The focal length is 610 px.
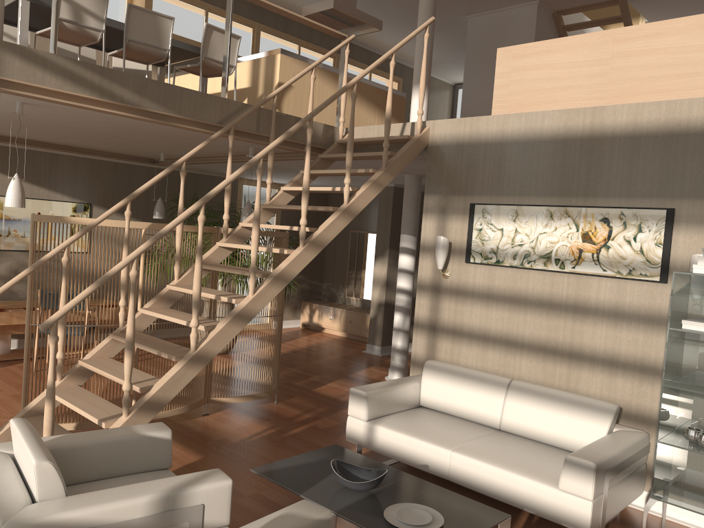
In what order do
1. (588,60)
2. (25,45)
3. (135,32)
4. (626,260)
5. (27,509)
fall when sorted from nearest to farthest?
(27,509) → (626,260) → (588,60) → (25,45) → (135,32)

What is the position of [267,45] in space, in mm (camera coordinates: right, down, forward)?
(-1321, -3397, 9488)

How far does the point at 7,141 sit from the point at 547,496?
6632mm

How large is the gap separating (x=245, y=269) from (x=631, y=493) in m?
2.88

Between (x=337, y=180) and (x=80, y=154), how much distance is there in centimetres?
331

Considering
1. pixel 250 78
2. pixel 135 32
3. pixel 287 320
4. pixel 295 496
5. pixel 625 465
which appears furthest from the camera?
pixel 287 320

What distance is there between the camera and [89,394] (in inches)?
155

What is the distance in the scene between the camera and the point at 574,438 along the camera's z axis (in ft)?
12.7

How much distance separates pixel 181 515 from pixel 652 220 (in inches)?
132

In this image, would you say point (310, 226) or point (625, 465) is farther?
point (310, 226)

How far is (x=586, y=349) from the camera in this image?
14.2ft

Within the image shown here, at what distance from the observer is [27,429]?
2593mm

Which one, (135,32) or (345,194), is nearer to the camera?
(345,194)

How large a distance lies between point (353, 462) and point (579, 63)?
3.33 meters

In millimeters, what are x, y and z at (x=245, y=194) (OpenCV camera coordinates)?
(-1658, -1089, 9514)

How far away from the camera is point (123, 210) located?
8063 mm

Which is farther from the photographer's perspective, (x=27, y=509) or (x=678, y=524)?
(x=678, y=524)

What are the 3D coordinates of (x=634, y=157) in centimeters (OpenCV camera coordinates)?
(191, -72, 413)

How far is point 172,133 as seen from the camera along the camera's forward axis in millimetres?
5700

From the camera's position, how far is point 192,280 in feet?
15.6

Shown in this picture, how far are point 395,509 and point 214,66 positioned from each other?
14.4 ft

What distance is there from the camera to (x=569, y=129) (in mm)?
4437

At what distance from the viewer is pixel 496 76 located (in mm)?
5070
